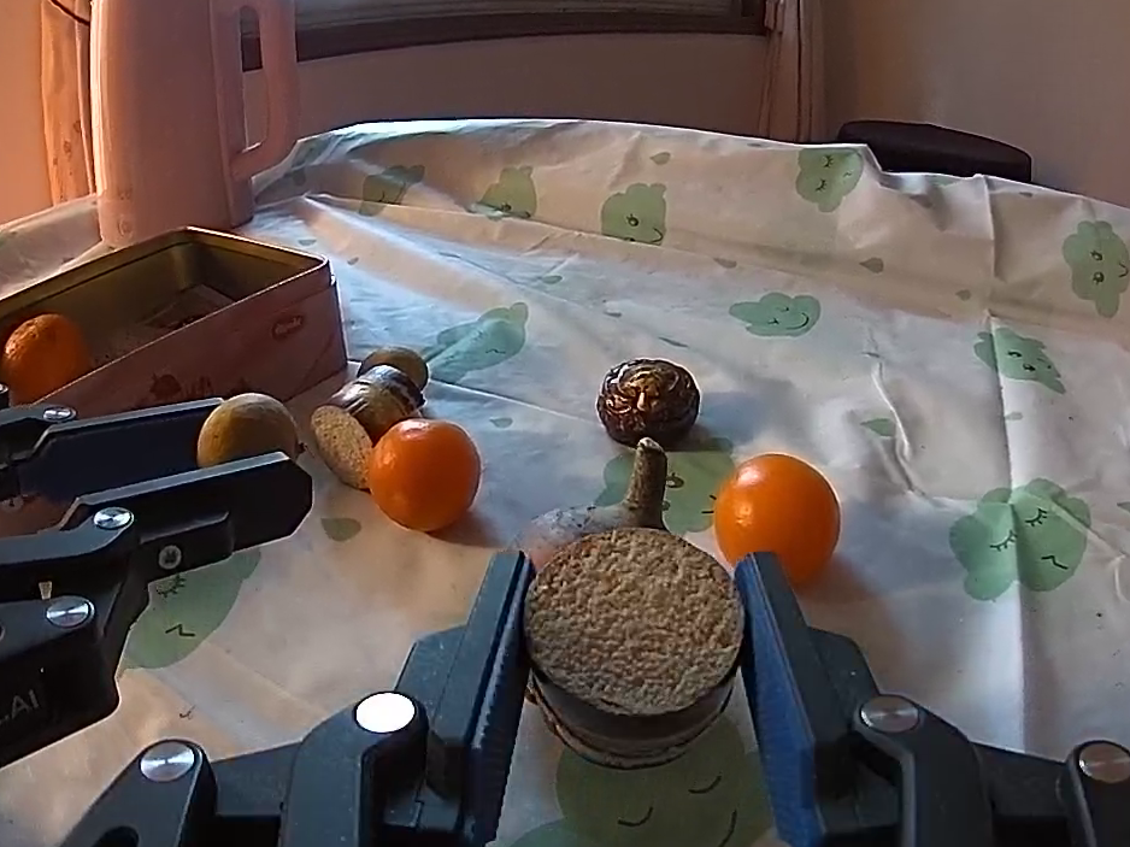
How broad is the small orange fruit at (423, 476), in inches?
~1.3 inches

What depth does the camera see the small orange citrus at (48, 351) at, in inches?
~10.2 inches

What's the distance between the small orange citrus at (48, 351) and the small orange fruit at (423, 476), in inches?
~8.5 inches

Estimate depth: the shrivelled brown fruit at (651, 400). (in inches)
~10.1 inches

